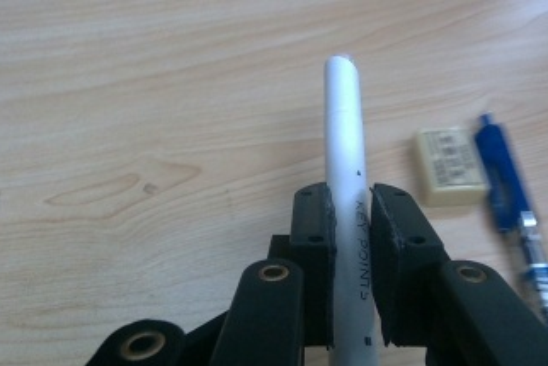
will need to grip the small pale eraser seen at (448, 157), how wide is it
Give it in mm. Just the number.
25

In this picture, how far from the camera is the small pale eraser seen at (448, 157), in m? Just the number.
0.148

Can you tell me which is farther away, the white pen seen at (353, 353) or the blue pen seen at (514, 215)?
blue pen

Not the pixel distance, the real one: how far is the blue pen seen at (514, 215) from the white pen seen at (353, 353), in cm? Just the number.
8.9

